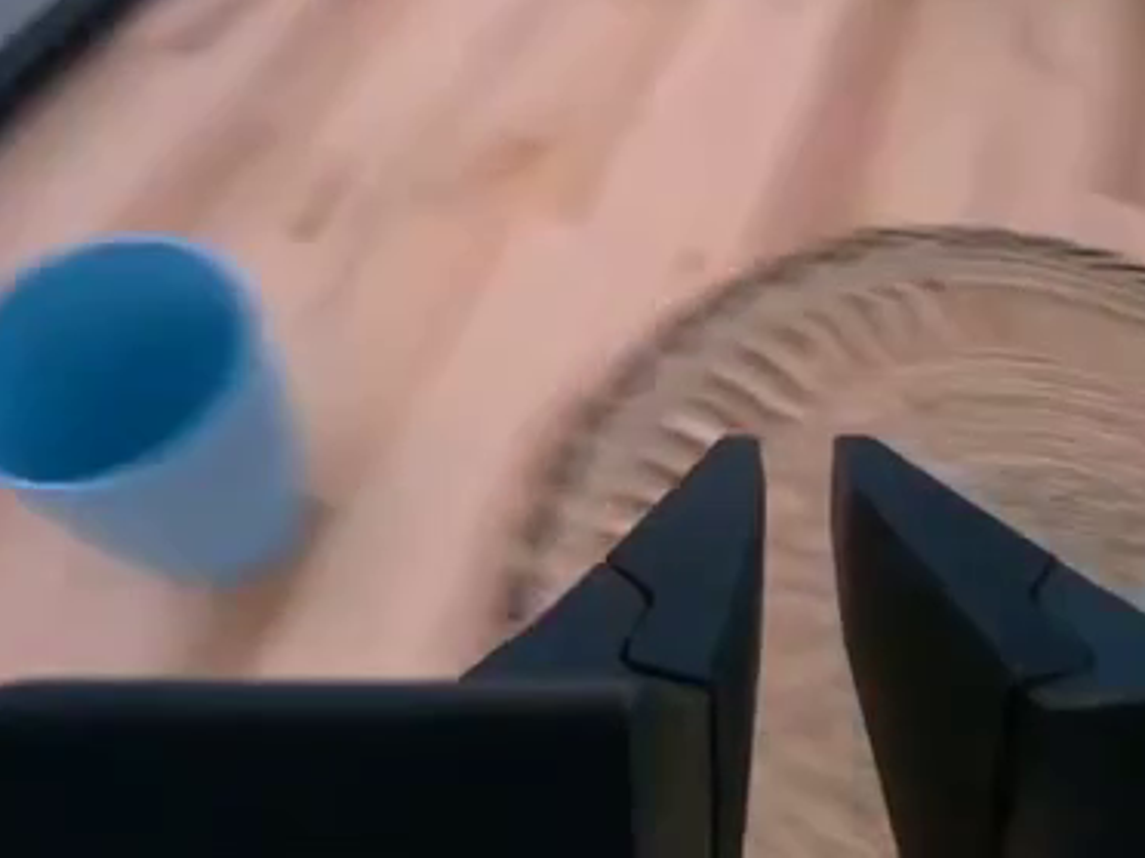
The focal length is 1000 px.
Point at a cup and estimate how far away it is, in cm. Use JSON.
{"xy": [112, 395], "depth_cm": 30.7}
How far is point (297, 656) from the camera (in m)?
0.33
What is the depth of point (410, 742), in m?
0.04
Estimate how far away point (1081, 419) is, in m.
0.40
